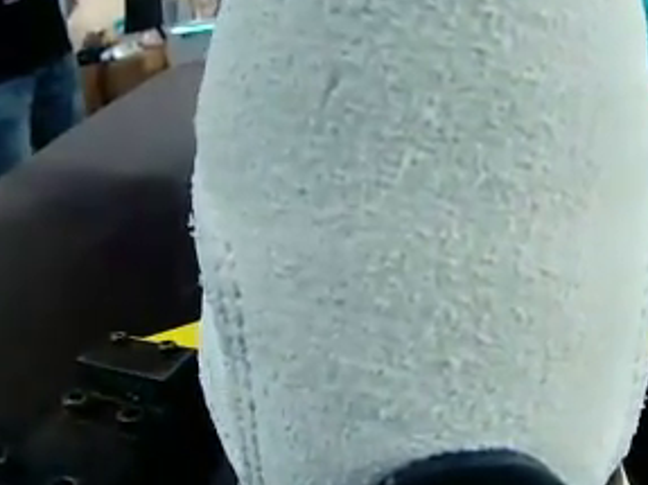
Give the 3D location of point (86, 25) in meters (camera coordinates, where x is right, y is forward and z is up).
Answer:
(-2.052, 3.289, 1.613)

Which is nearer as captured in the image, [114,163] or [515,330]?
[515,330]

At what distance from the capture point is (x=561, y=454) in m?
0.048

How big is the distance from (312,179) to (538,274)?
0.025 m

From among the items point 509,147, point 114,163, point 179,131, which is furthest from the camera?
point 179,131

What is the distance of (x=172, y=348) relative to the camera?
9.4cm

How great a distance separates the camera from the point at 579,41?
0.139ft

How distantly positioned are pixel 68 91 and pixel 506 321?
1.247 metres

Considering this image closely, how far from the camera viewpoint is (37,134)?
1034 mm

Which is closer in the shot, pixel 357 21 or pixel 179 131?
pixel 357 21

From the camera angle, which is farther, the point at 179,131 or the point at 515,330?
the point at 179,131

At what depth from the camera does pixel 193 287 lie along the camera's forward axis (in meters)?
0.207

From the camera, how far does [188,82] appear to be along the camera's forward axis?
616 mm

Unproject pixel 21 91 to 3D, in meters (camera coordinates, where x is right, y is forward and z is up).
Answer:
(-0.720, 0.901, 0.291)

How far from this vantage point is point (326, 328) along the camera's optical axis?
0.050 meters

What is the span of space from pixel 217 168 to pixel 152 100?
550 mm

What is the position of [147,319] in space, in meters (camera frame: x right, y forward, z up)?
(-0.075, 0.190, -0.034)

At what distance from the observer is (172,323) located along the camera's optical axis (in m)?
0.186

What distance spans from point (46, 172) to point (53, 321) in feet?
0.725

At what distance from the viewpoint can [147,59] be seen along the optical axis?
1723mm

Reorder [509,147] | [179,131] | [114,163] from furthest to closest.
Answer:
1. [179,131]
2. [114,163]
3. [509,147]
